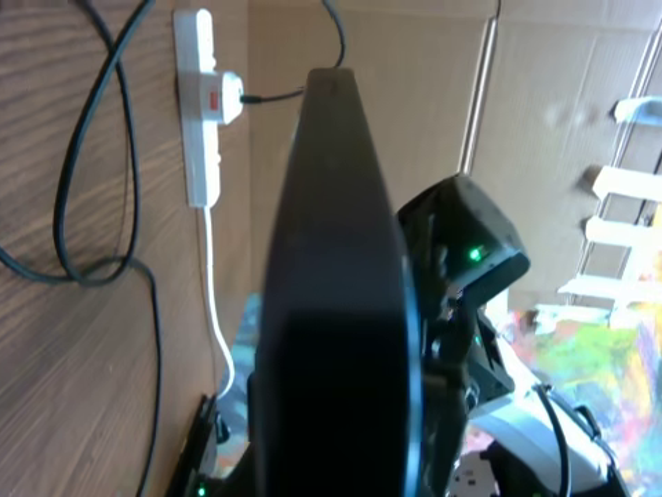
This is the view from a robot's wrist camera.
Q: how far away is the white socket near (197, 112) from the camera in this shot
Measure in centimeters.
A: 46.6 cm.
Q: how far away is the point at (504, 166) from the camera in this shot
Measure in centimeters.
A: 91.1 cm.
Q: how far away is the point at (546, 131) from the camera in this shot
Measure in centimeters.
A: 88.1 cm.
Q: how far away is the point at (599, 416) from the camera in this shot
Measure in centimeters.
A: 122.0 cm.
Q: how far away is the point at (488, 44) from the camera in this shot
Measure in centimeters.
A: 81.1 cm.
